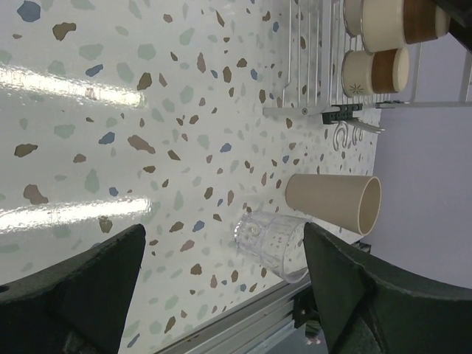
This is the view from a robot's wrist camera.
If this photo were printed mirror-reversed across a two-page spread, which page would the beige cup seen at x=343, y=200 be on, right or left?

left

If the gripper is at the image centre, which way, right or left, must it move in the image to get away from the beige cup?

left

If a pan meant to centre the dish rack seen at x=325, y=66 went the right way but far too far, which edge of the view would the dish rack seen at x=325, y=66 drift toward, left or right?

left

